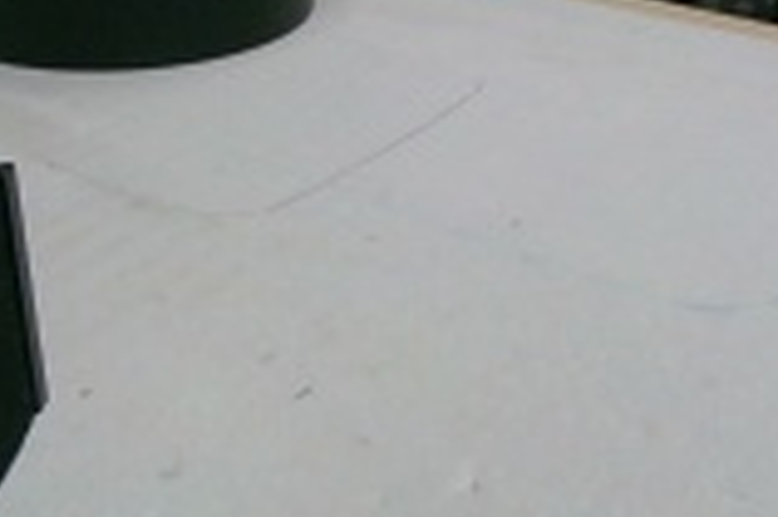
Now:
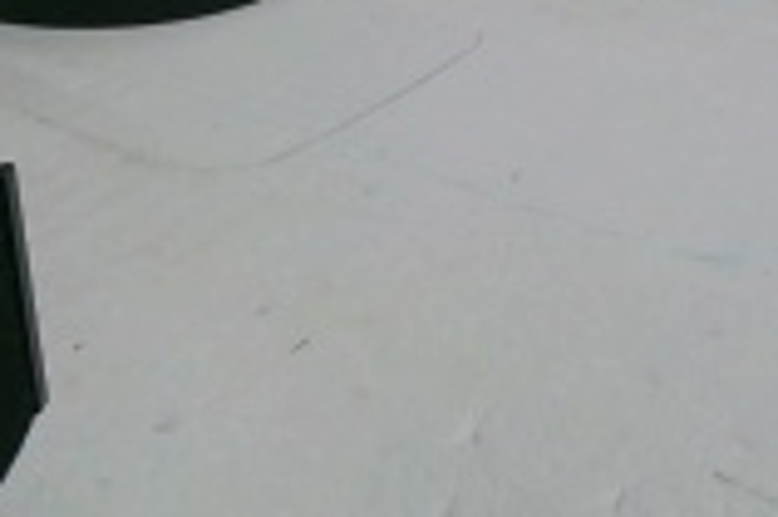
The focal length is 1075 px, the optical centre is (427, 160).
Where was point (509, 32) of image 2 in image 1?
[509, 77]
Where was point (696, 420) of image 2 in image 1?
[691, 471]
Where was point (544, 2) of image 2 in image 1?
[543, 48]
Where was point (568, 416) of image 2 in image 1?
[566, 465]
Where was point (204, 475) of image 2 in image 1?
out of view
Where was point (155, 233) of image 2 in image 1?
[160, 279]
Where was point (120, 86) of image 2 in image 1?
[127, 129]
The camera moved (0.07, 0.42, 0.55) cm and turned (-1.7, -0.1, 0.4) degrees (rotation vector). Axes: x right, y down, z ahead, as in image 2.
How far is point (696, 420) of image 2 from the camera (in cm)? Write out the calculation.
Same point in image 1: (691, 471)
Lens distortion: small
Corrected for the turn = (691, 471) rotated by (1.7, 0.1, -0.4) degrees = (693, 435)
Parallax in y = 435 - 420 = 15 px
Pixels from centre = 435 - 160 = 275 px
Depth = (focal length * move down - pixels from centre * move ahead) / parallax = (1075 * 0.42 - 275 * 0.55) / 15 = (451.5 - 151.25) / 15 = 300.25 / 15 = 20.0 cm
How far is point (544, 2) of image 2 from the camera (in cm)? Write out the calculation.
Same point in image 1: (543, 48)
Lens distortion: small
Corrected for the turn = (543, 48) rotated by (1.7, 0.1, -0.4) degrees = (544, 15)
Parallax in y = 15 - 2 = 13 px
Pixels from centre = 15 - 160 = -145 px
Depth = (focal length * move down - pixels from centre * move ahead) / parallax = (1075 * 0.42 - (-145) * 0.55) / 13 = (451.5 - (-79.75)) / 13 = 531.25 / 13 = 40.9 cm
